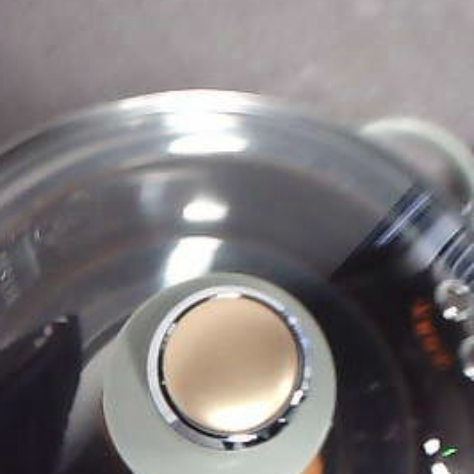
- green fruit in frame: N
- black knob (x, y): Not in the image
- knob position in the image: x=234, y=369
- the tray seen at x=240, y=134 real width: No tray in view
